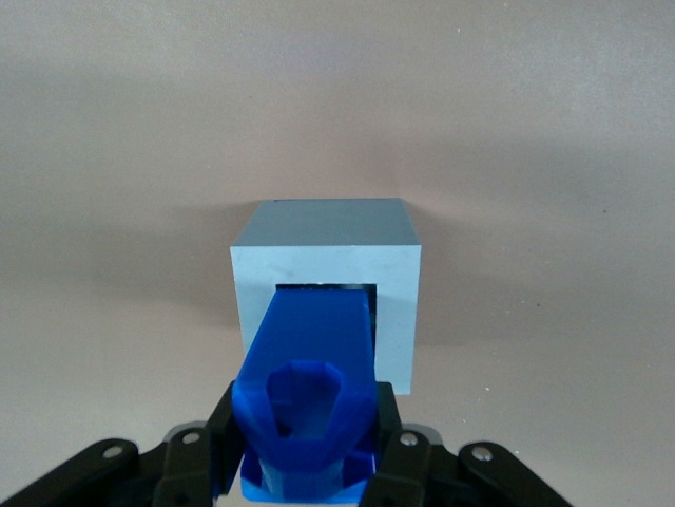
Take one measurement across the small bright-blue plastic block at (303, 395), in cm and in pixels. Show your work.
Actual size ~ 4.5 cm
Opposite edges: (233, 395), (375, 395)
Apparent size = 375 - 233 = 142 px
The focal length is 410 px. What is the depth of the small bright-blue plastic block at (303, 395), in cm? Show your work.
Distance = focal length * actual size / apparent size = 410 * 4.5 / 142 = 13.0 cm
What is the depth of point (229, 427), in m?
0.118
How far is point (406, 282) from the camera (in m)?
0.195
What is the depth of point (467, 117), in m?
0.240
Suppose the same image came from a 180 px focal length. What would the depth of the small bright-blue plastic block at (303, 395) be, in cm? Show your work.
Distance = focal length * actual size / apparent size = 180 * 4.5 / 142 = 5.7 cm
